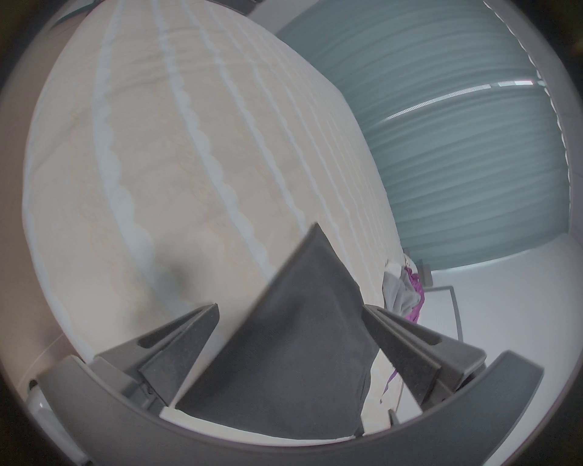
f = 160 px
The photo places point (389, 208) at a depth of 1026 mm.
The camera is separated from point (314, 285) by 170 mm.
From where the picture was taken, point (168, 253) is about 84 mm away.
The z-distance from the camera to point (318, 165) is 269 mm.
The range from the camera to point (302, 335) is 141 mm.
